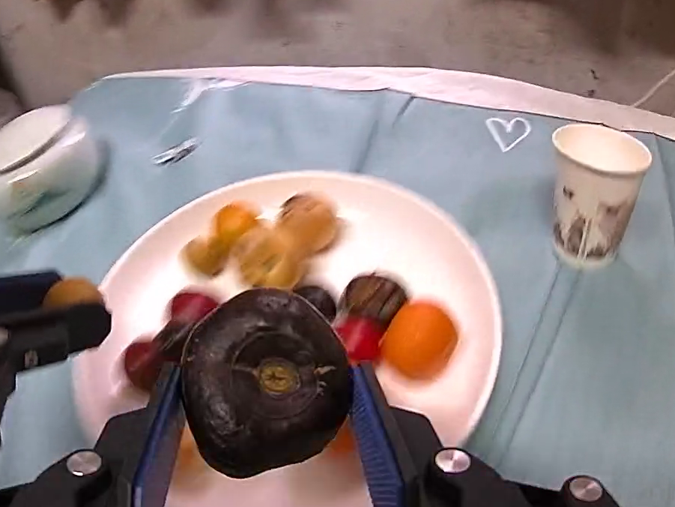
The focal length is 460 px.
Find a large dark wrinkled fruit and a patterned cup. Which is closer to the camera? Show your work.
Large dark wrinkled fruit: at (266, 376), depth: about 10.9 cm
Patterned cup: at (603, 162), depth: about 22.5 cm
Depths: 10.9 < 22.5
Closer to the camera: large dark wrinkled fruit
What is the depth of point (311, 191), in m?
0.337
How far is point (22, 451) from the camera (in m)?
0.258
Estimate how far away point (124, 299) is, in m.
0.307
